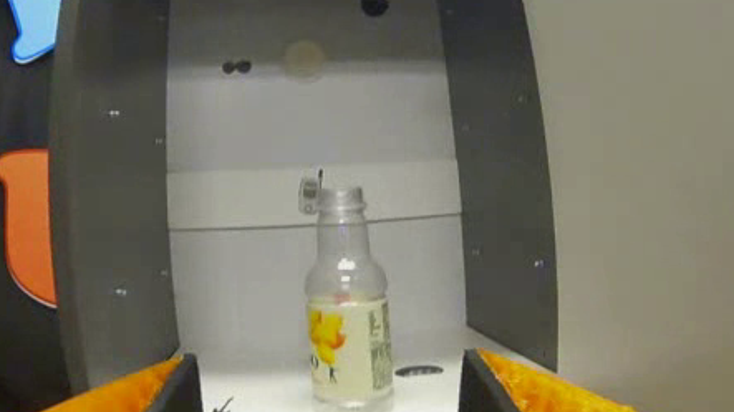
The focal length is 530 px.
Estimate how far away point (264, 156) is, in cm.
59.1
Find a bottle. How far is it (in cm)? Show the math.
Position in the image: (347, 282)
Edge pixels: (307, 305), (387, 299)
Span in the image = √((387 - 307)² + (305 - 299)²) = 80 px
Physical span ≈ 5.4 cm
Distance = focal length · physical span / span in the image = 530 · 5.4 / 80 = 35.8 cm
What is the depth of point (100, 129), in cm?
37.0
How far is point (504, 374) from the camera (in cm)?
13.0
